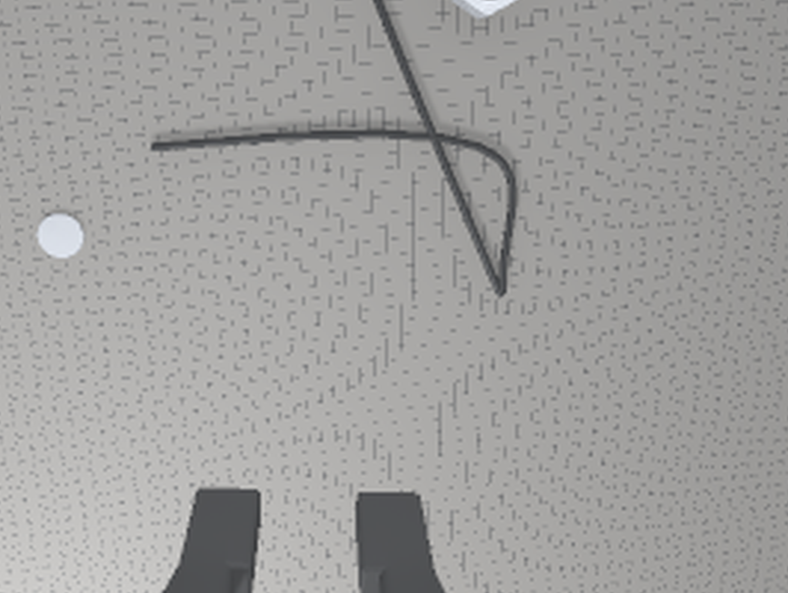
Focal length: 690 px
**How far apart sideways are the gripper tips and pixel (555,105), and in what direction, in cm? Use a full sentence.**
Lining my fingers up with pixel (555,105) takes a sideways move of 13.8 centimeters right.

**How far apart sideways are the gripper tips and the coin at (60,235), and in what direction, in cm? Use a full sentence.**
Lining my fingers up with the coin at (60,235) takes a sideways move of 14.6 centimeters left.

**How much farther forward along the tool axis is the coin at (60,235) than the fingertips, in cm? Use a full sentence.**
Along the gripper's pointing direction, the coin at (60,235) lies ahead of the fingertips by 28.2 centimeters.

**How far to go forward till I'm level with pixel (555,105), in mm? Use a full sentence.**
The forward distance from the fingertips along the gripper's axis to pixel (555,105) is 319 millimeters.

